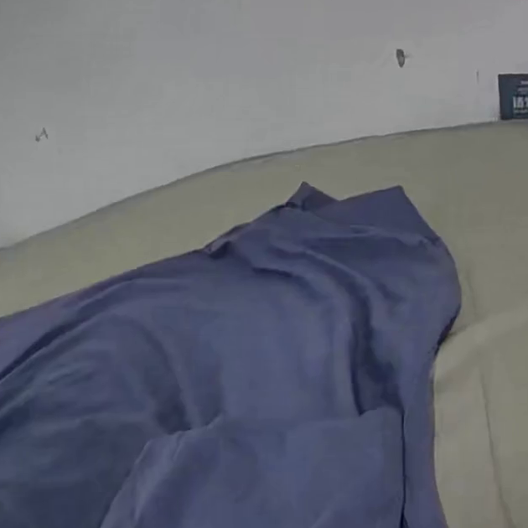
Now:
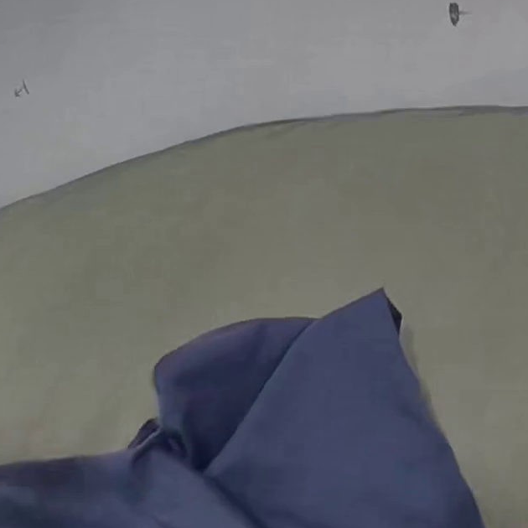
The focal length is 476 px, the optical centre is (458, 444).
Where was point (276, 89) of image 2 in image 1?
[263, 128]
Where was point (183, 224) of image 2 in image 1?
[216, 216]
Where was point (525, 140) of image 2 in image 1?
[458, 146]
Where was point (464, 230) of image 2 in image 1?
[413, 195]
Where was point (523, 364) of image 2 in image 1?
[447, 242]
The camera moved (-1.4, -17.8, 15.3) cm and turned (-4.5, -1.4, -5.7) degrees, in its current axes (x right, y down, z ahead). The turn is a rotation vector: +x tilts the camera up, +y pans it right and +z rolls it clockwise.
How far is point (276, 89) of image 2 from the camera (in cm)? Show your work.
In image 1: (263, 128)
Lens distortion: too large to triangulate
Depth by eye: about 69.2 cm
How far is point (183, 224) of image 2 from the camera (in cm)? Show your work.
In image 1: (216, 216)
Lens distortion: too large to triangulate
Depth by eye: about 40.7 cm
